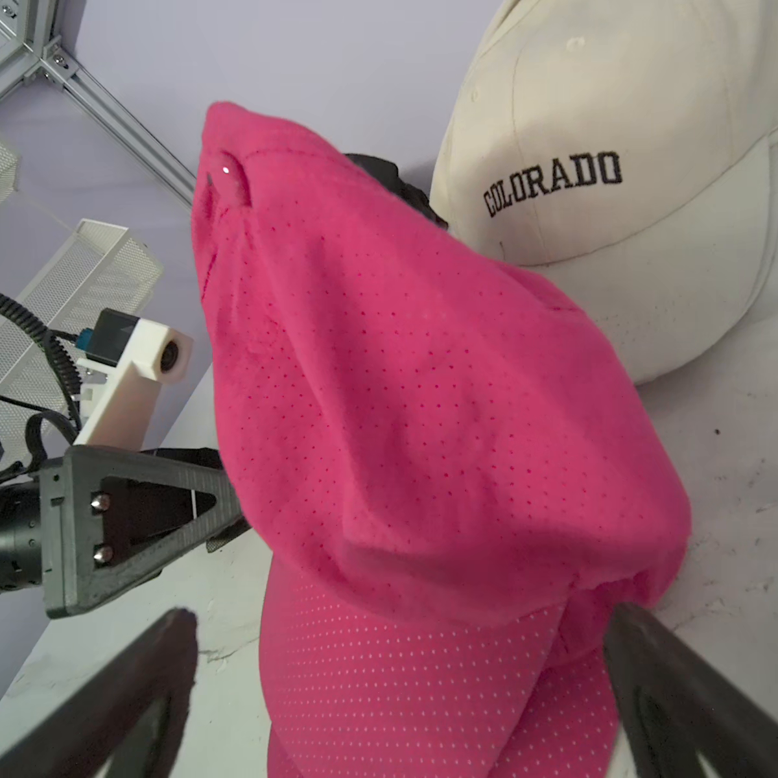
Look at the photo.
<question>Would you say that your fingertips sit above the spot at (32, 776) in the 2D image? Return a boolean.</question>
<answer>true</answer>
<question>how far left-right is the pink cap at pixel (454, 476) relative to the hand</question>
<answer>0.5 inches right</answer>
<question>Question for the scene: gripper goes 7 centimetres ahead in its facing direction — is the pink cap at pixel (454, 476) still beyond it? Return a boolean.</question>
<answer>false</answer>
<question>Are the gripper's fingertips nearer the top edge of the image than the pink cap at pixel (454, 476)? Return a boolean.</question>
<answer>false</answer>
